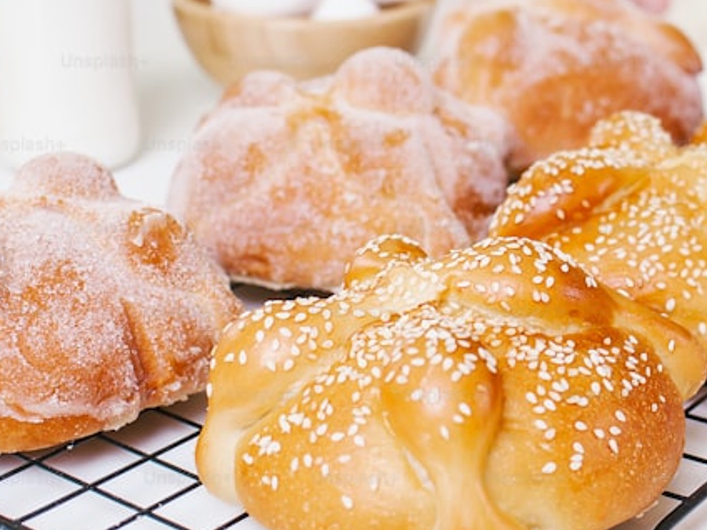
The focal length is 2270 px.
How long is the wooden bowl at x=287, y=35 please in meters?

0.11

